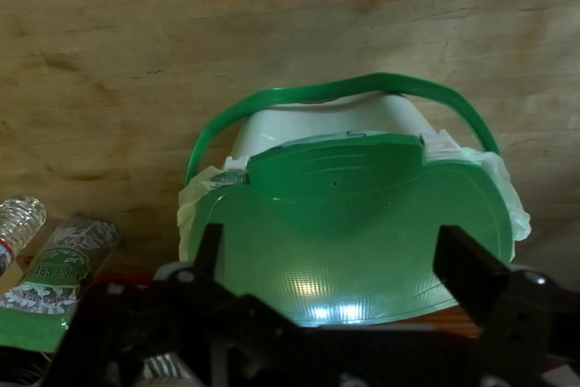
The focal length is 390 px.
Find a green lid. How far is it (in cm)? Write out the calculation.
Pixel: (350, 230)
Edge pixels: (189, 252), (507, 212)
Span in the image = √((507 - 189)² + (252 - 212)²) = 321 px
Physical span ≈ 23.2 cm
Distance = focal length × physical span / span in the image = 390 × 23.2 / 321 = 28.2 cm
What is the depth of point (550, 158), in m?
0.503
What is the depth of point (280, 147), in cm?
27.1
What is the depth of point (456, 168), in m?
0.257
